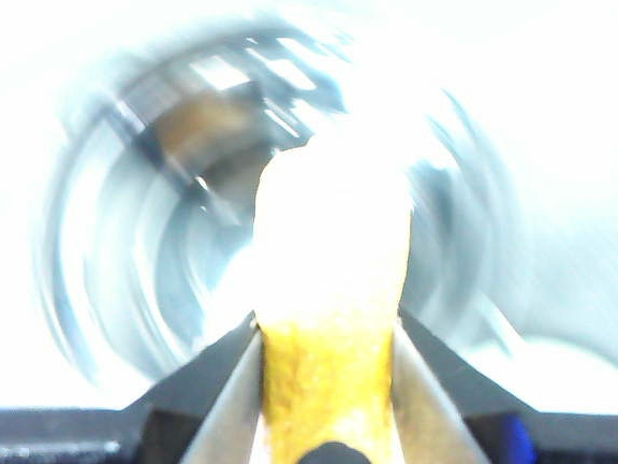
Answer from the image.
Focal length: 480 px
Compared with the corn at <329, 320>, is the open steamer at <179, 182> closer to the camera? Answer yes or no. no
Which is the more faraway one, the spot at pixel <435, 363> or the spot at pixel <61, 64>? the spot at pixel <61, 64>
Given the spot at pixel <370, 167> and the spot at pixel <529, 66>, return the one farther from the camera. the spot at pixel <529, 66>
